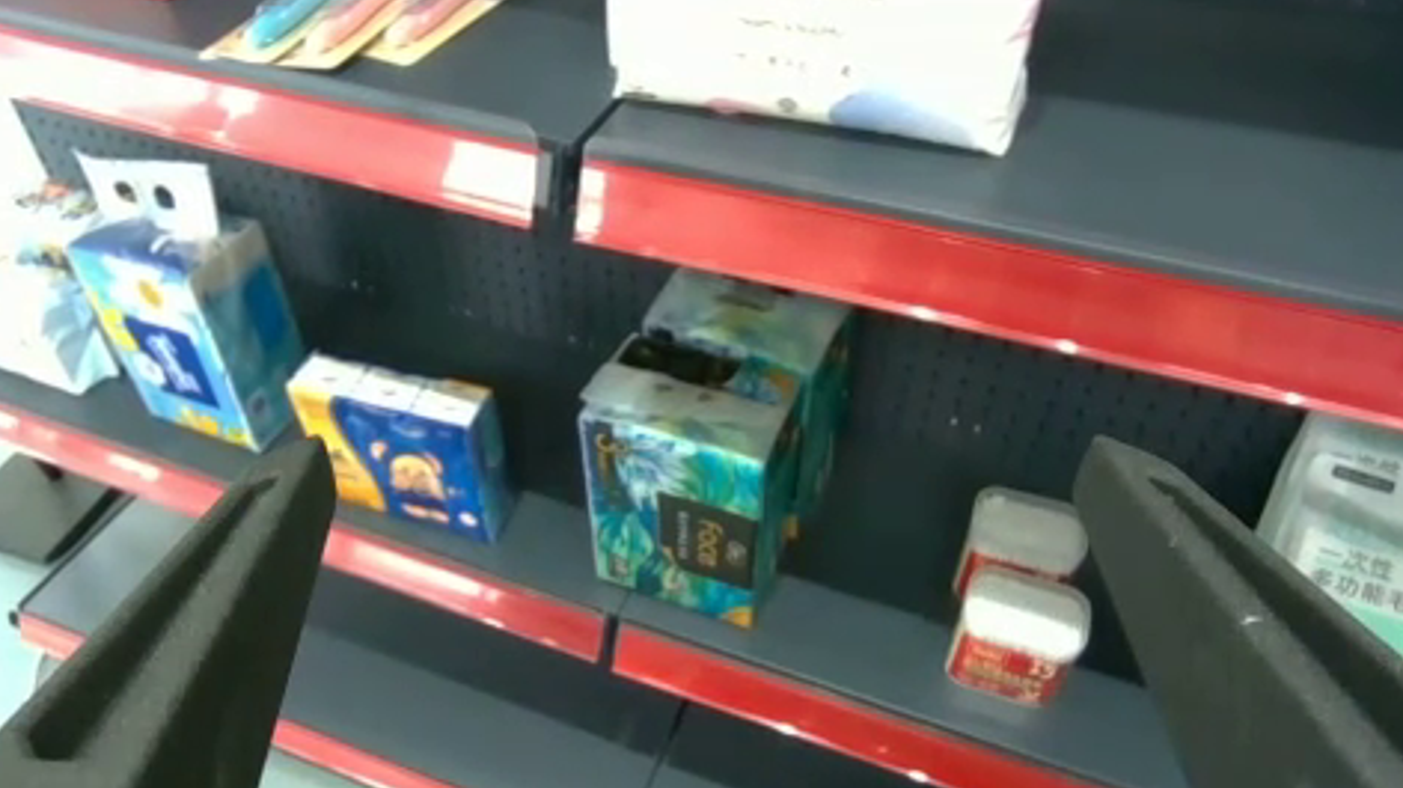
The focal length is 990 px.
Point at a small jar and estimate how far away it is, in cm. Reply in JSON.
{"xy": [1018, 643], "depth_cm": 65.8}
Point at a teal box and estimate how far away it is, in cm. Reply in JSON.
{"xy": [688, 447], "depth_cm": 61.8}
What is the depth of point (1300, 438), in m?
0.66
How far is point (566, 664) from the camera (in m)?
1.09
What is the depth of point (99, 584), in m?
1.14
